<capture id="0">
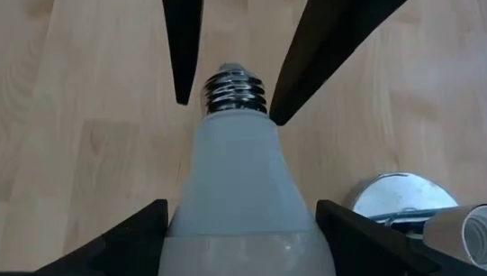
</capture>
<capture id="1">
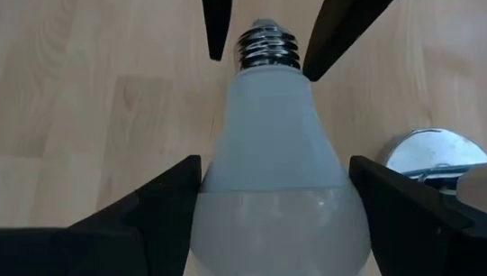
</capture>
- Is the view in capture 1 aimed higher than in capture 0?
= no
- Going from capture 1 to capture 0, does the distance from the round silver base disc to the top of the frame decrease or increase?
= increase
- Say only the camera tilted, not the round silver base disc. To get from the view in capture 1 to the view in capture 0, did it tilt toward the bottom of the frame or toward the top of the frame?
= toward the top of the frame
